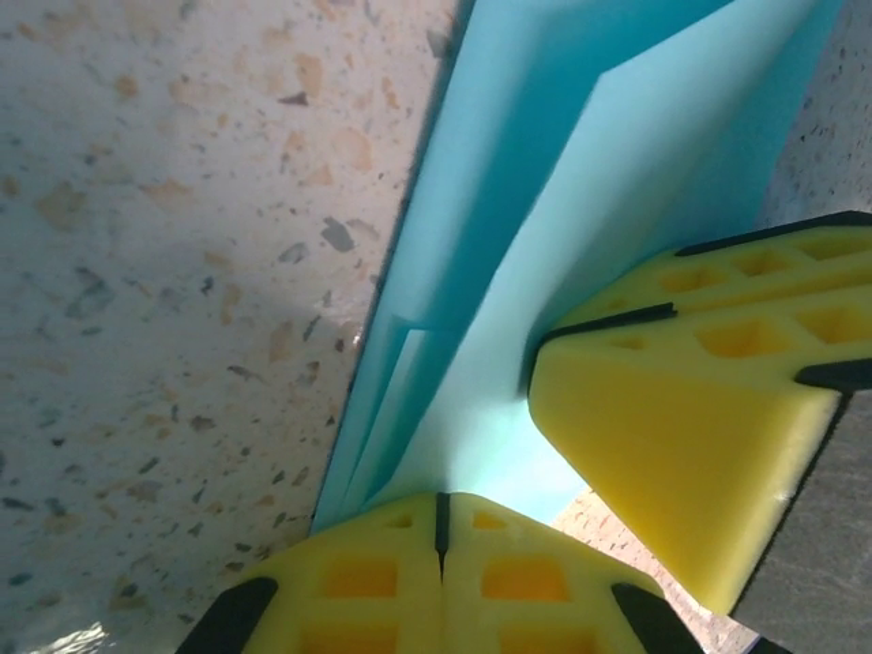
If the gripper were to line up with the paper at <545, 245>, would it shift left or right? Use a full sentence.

To grasp the paper at <545, 245>, the jaws have to slide right.

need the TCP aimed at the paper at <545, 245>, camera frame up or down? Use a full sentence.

In the camera picture, the vertical way to aim at the paper at <545, 245> is up.

